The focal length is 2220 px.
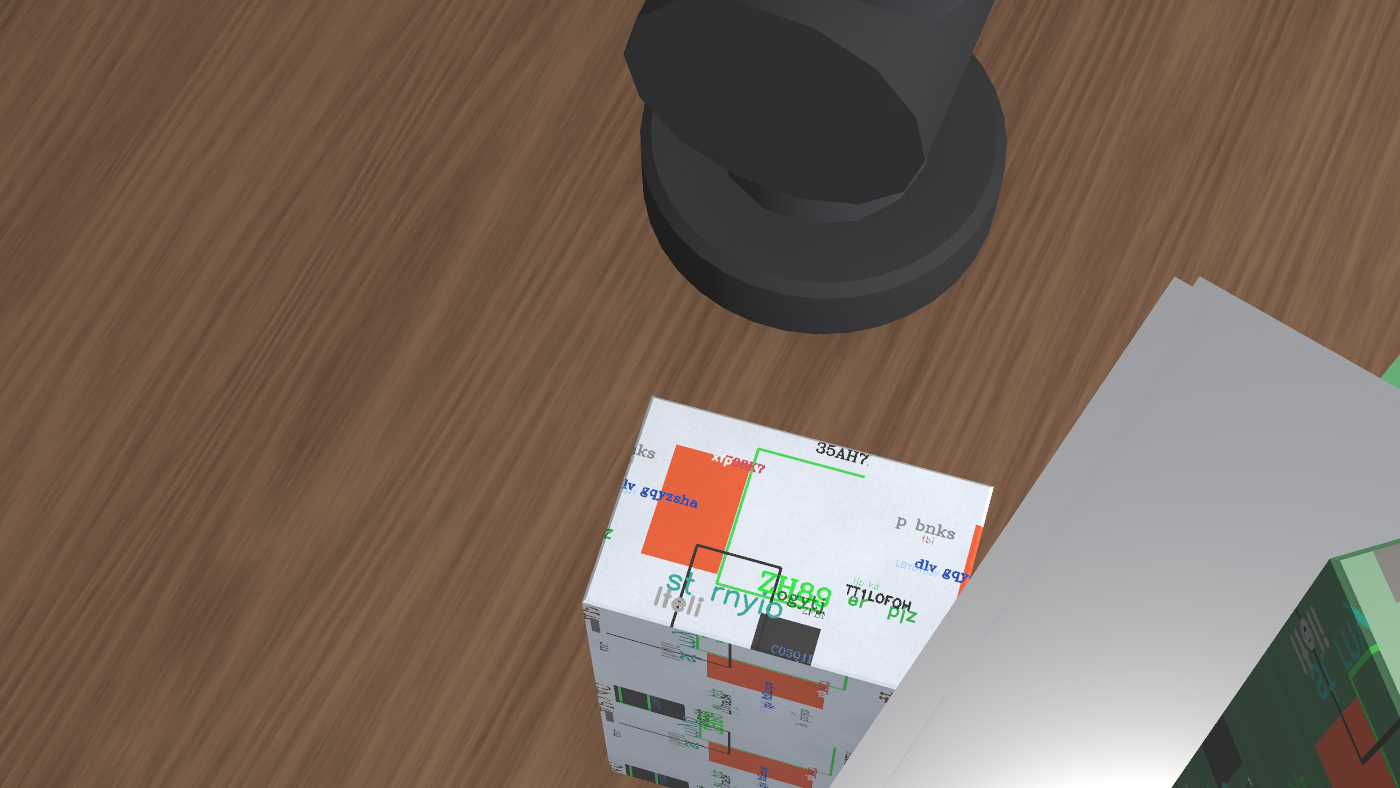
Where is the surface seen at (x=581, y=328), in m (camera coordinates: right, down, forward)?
(-0.042, -0.023, 0.790)

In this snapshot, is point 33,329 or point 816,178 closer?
point 816,178

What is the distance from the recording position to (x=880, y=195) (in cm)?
69.8

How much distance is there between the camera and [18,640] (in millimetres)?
742

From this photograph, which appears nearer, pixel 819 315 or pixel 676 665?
pixel 676 665

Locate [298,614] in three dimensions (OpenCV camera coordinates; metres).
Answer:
(-0.135, 0.074, 0.745)

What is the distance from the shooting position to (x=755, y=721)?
62.5 cm

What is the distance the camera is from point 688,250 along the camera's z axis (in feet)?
2.533

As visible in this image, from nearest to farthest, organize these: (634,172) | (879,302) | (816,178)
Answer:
(816,178), (879,302), (634,172)

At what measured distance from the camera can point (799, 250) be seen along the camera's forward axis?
76.3 centimetres

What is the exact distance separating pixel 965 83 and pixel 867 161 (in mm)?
122

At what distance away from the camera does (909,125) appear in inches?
25.86

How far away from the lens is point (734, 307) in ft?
2.570

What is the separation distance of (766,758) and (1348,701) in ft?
1.279

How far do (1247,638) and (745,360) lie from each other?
34.2 cm

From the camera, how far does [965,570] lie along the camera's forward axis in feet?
1.895

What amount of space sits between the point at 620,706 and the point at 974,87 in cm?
27.3
